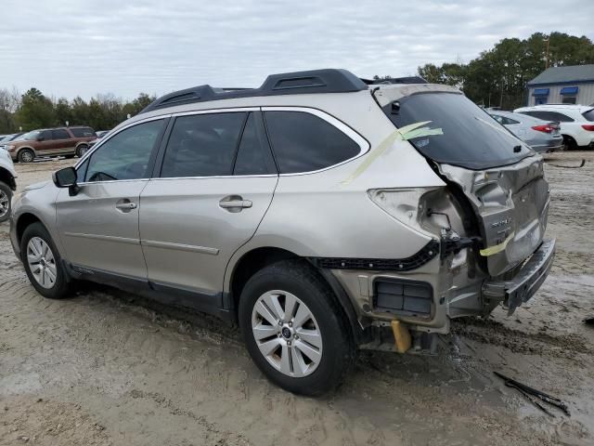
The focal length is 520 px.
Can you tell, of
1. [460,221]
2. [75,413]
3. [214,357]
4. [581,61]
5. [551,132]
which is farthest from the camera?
[581,61]

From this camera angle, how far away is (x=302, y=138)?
3.19 m

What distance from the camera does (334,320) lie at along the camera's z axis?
290 centimetres

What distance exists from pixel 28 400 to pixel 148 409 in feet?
2.76

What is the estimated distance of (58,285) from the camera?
495 cm

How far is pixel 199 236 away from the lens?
3.47 m

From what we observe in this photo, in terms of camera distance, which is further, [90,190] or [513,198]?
[90,190]

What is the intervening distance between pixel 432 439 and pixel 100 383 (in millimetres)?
2187

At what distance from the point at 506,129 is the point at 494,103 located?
210ft

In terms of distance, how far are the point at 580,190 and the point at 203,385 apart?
9.37 m

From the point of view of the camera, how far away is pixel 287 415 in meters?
3.08

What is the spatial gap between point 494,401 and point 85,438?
2405 mm

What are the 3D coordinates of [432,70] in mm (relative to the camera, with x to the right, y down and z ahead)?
(17135, -19372, 65812)

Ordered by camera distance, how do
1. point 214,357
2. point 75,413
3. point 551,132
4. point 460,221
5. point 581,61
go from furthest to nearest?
point 581,61 > point 551,132 > point 214,357 > point 75,413 > point 460,221

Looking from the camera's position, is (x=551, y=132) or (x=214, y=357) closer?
(x=214, y=357)

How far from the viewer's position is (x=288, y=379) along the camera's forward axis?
322 cm

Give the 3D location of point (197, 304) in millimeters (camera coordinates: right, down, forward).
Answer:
(-707, 575, 3674)

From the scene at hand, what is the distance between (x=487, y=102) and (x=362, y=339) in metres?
64.6

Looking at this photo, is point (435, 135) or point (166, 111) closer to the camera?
point (435, 135)

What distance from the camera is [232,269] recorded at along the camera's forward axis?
132 inches

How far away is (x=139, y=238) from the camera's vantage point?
12.8ft

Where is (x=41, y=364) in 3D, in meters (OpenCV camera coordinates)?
(-1.88, 1.04, 3.81)

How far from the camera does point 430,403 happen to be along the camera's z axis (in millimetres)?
3141
